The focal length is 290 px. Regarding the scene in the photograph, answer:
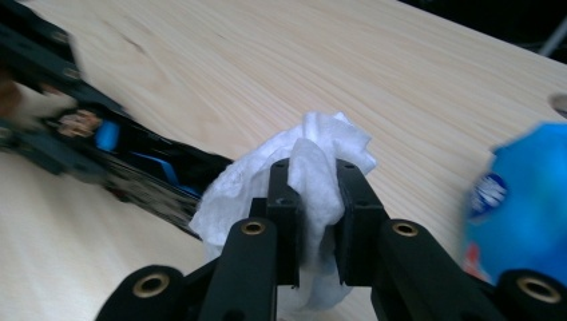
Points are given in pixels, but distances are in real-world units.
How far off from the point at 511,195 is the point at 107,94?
0.303 m

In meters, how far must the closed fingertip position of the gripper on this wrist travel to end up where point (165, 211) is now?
0.097

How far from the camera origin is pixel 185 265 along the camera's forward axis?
16.5cm

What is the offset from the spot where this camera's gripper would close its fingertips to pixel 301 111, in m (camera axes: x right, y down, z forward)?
(0.007, -0.049, 0.140)

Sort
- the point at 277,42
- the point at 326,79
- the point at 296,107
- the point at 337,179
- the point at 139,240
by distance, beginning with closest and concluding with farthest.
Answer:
1. the point at 337,179
2. the point at 139,240
3. the point at 296,107
4. the point at 326,79
5. the point at 277,42

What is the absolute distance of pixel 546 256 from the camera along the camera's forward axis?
0.374 feet

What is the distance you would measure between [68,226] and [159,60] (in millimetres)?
184

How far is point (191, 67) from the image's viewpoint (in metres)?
0.288

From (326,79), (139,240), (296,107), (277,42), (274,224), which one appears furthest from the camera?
(277,42)

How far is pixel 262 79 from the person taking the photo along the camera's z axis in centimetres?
28.1

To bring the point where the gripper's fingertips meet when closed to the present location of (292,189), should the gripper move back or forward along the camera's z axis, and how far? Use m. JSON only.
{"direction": "back", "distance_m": 0.033}

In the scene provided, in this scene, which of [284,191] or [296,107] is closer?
[284,191]

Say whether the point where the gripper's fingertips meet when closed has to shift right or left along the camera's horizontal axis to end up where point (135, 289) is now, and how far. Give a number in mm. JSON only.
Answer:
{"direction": "left", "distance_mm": 36}

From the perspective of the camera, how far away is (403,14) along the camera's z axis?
39.1 cm

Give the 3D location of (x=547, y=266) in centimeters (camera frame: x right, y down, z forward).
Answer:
(10.2, 4.1, 11.1)

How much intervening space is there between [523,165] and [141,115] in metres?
0.263

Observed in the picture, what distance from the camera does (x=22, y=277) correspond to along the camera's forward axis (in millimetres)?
157

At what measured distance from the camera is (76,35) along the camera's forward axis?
1.043ft

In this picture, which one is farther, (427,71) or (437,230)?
(427,71)

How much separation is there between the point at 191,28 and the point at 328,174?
0.322 metres

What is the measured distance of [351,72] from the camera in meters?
0.295

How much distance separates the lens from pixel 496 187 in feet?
0.512

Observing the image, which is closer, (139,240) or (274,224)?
(274,224)

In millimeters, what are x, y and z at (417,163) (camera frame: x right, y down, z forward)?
(103, 3, 221)

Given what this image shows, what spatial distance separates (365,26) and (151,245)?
0.342 m

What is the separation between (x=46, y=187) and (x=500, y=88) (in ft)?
1.309

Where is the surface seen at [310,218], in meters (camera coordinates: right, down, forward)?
(0.008, 0.016, 0.079)
